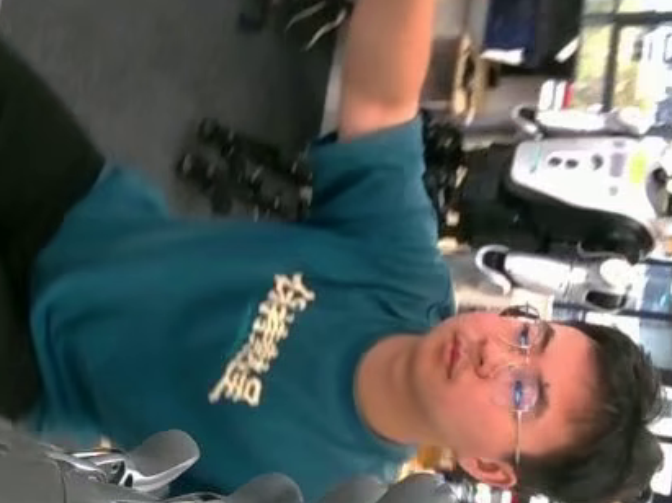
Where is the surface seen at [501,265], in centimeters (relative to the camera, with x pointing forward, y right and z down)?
(188.8, 42.9, 4.0)

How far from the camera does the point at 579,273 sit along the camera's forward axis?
1820 mm

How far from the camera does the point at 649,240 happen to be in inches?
74.82

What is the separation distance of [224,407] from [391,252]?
0.822 ft

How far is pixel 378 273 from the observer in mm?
787

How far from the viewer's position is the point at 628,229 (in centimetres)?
190.2

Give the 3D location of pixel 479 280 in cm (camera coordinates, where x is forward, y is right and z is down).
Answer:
(192.5, 38.2, 8.1)

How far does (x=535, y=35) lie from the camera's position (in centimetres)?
274.8

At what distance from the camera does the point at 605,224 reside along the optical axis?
1920 mm

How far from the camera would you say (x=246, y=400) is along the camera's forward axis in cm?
74.5

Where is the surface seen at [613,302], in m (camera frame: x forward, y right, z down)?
(1.810, 0.692, 0.133)

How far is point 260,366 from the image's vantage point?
753 mm

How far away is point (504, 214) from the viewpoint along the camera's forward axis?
1986 millimetres
